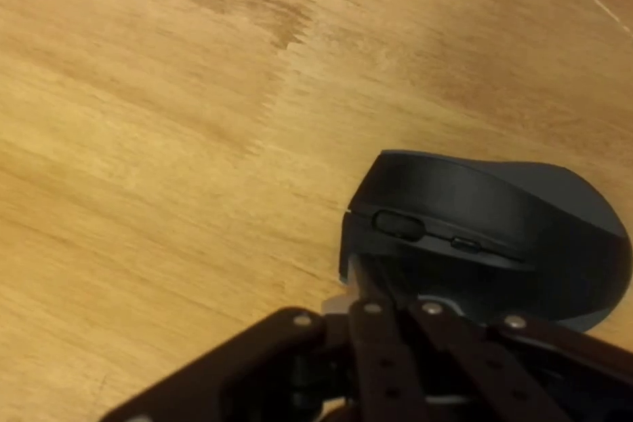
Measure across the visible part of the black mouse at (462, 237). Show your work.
Physical size ≈ 9.9 cm
Opposite edges: (343, 227), (632, 253)
Size in the image = √((632 − 343)² + (253 − 227)²) = 290 px
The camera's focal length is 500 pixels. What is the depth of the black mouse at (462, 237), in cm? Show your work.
Depth = focal length × physical size ÷ size in the image = 500 × 9.9 ÷ 290 = 17.1 cm
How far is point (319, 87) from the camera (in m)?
0.20
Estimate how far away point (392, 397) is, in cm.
8.7
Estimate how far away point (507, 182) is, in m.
0.16
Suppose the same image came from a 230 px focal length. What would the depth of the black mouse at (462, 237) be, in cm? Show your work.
Depth = focal length × physical size ÷ size in the image = 230 × 9.9 ÷ 290 = 7.9 cm
